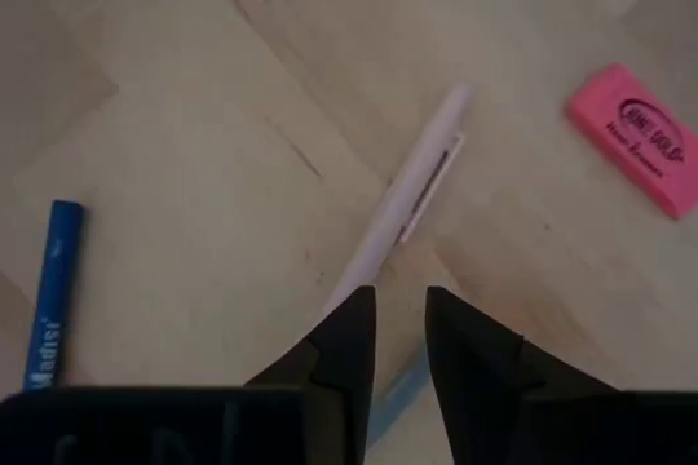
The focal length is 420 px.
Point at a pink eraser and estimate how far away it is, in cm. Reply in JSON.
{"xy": [643, 137], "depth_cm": 12.6}
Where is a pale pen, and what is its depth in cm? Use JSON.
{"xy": [412, 181], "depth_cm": 13.2}
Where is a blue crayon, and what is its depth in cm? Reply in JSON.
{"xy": [54, 291], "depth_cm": 12.8}
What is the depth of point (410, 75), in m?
0.134
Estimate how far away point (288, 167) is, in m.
0.134
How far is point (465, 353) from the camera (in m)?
0.076
